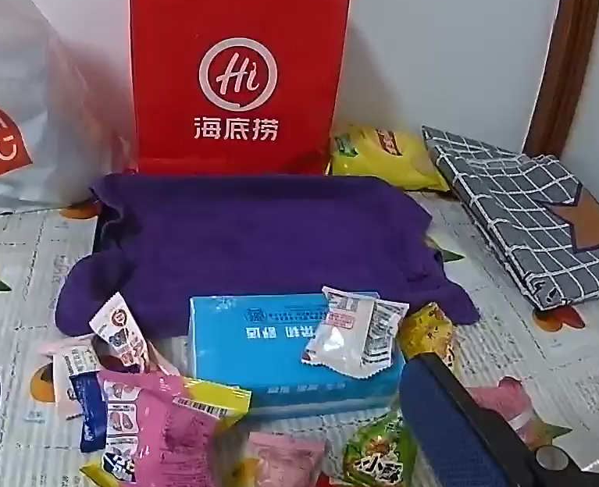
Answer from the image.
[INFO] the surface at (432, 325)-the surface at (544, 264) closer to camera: the surface at (432, 325)
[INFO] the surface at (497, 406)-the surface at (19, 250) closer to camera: the surface at (497, 406)
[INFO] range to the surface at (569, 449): 13.8 inches
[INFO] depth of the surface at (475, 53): 27.0 inches
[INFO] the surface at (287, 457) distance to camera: 12.0 inches
